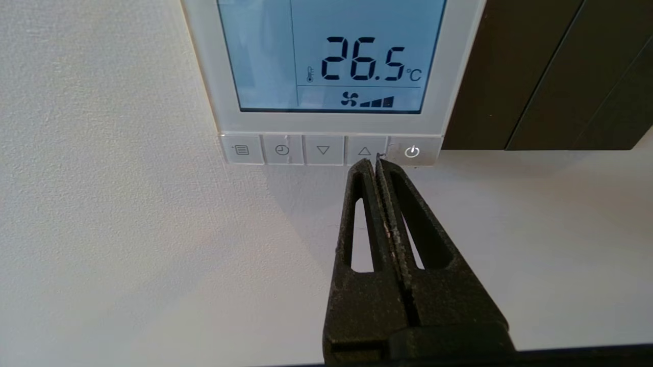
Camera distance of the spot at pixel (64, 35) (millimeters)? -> 121 millimeters
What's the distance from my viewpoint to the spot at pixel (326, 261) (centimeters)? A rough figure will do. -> 22 centimeters
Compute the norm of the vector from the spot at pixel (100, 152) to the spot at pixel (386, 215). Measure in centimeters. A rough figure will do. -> 14 centimeters
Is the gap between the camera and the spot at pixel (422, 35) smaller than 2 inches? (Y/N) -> N
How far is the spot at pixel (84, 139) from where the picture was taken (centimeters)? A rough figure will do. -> 15 centimeters
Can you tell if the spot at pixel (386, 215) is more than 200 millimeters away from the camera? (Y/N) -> N
